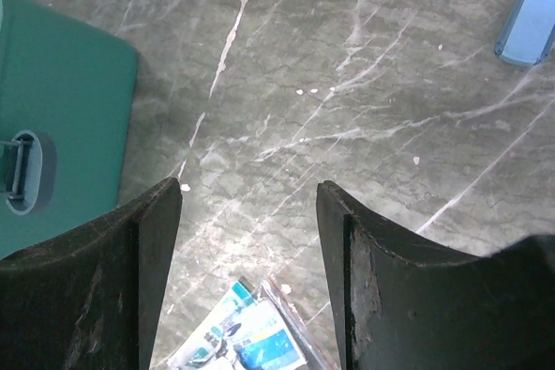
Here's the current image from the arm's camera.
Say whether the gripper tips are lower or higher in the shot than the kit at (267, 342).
Higher
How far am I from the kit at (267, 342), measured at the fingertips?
Approximately 0.174 m
